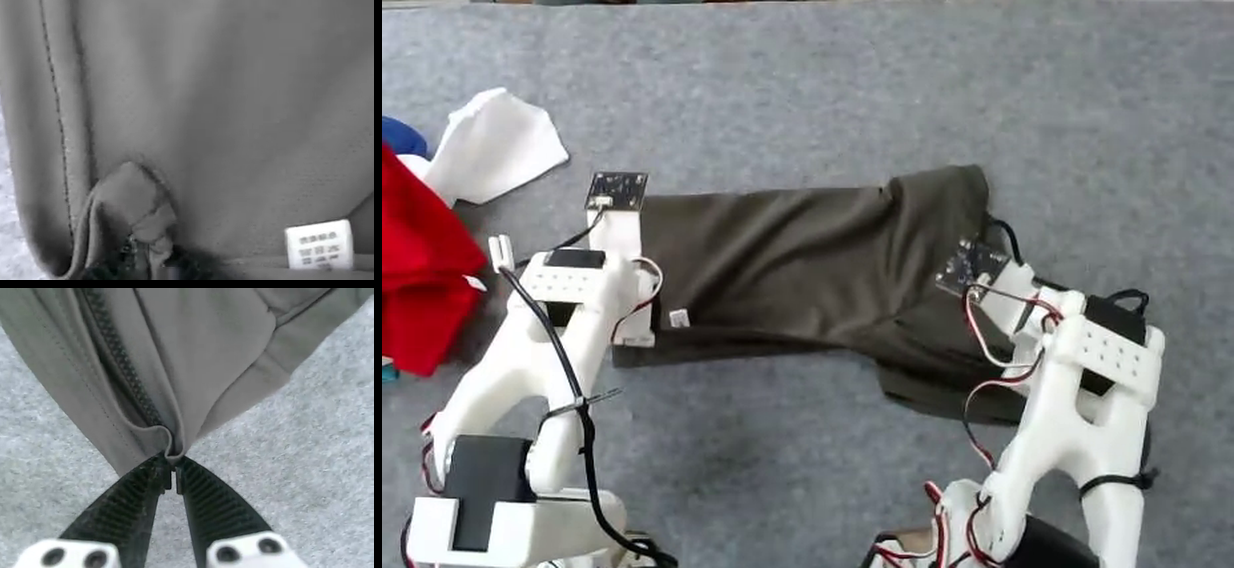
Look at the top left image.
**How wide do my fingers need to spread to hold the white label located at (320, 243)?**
17 mm.

